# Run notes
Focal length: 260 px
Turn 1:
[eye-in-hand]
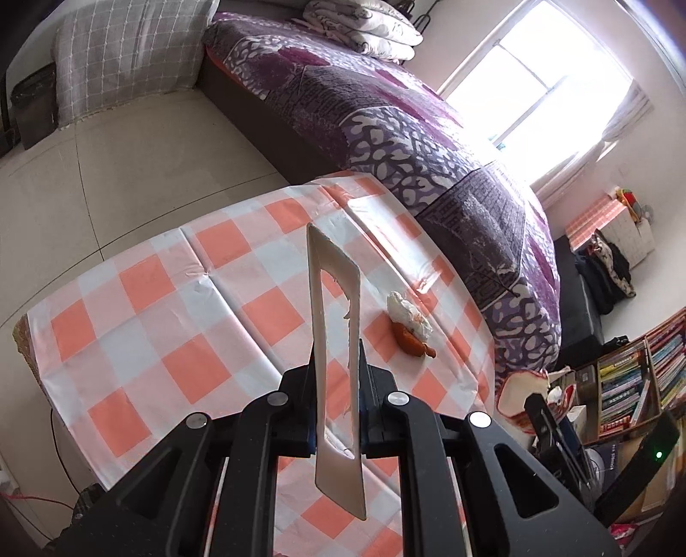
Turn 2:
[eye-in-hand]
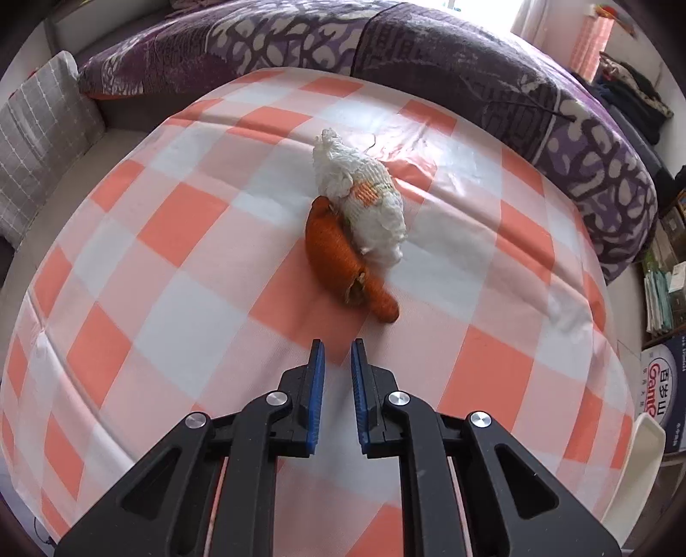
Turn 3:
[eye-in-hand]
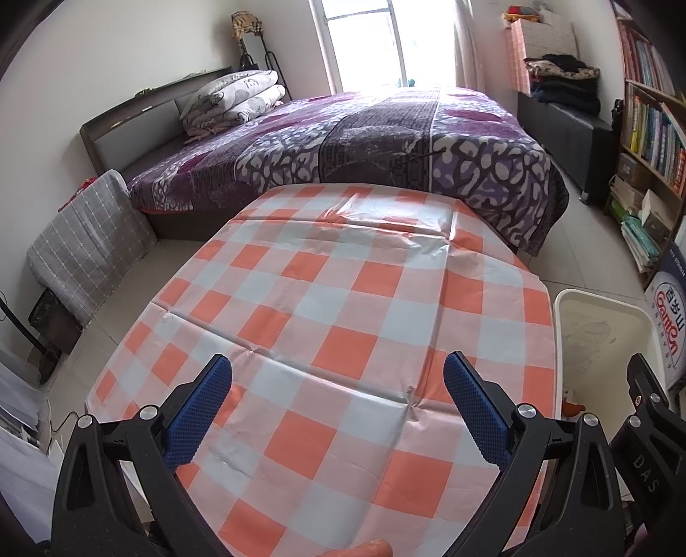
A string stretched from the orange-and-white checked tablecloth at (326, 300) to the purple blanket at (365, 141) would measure 39.4cm.
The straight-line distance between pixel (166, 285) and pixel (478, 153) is 66.3cm.
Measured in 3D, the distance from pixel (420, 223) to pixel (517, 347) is 23.9cm.
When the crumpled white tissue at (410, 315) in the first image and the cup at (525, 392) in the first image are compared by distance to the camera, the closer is the cup.
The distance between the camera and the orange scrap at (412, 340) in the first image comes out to 35.4cm.
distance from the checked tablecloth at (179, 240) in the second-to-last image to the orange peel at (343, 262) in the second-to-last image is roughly 10.9cm
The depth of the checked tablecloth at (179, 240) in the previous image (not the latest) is 14.8cm.
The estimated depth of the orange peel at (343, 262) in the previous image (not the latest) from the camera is 12.8cm.
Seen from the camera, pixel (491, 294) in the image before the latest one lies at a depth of 14.3cm.
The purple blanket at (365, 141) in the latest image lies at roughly 52.4cm from the camera.
